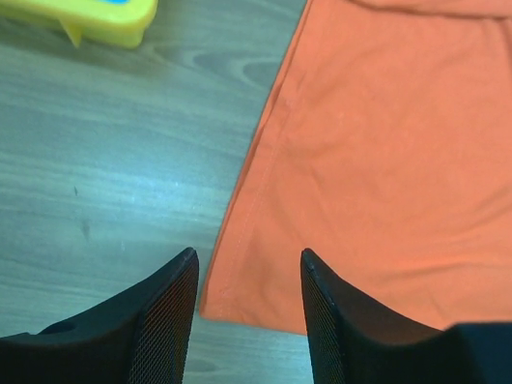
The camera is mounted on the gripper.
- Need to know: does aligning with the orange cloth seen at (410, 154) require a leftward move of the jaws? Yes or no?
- no
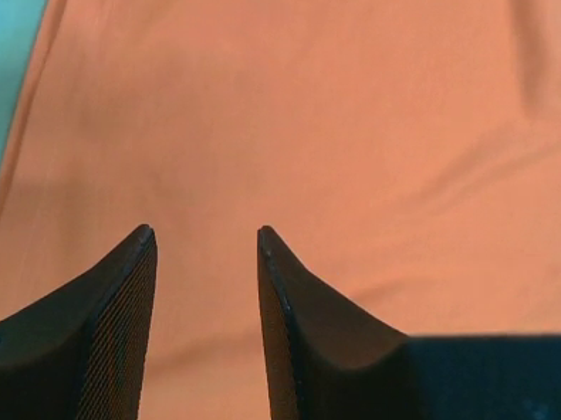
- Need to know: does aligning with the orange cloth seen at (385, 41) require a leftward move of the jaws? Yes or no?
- no
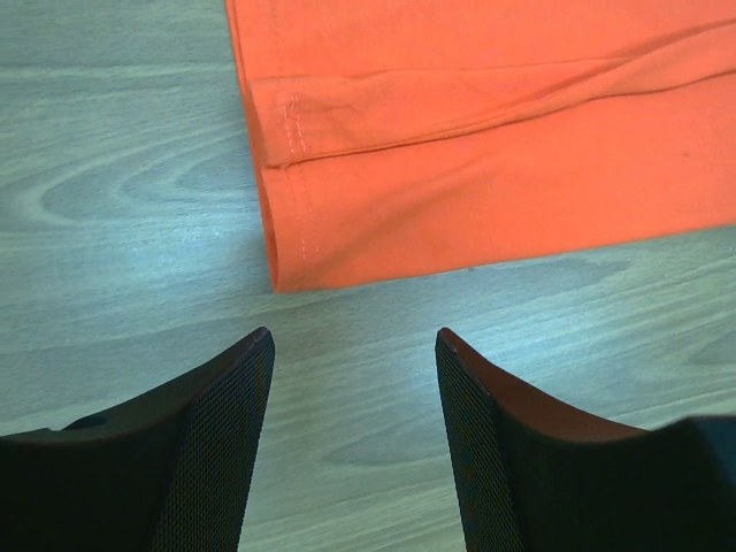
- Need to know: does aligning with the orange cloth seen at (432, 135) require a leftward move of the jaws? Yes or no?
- no
